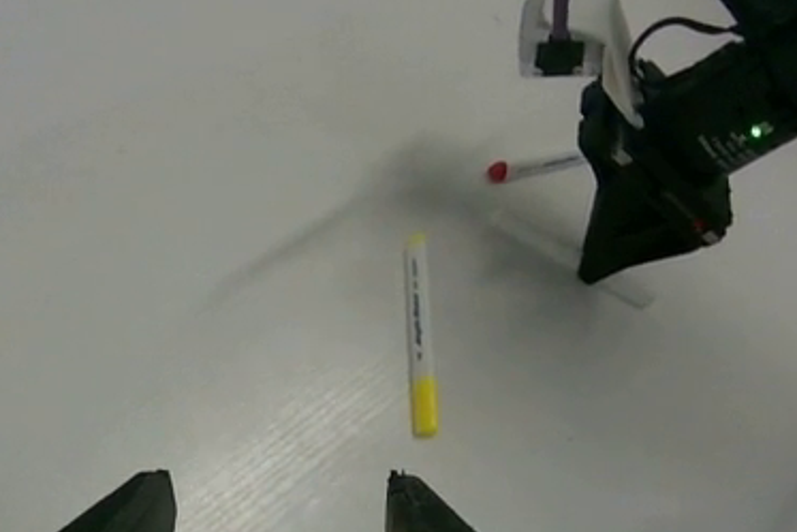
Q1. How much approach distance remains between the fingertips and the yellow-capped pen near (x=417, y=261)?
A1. about 29.2 centimeters

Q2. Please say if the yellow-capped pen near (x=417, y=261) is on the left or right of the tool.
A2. right

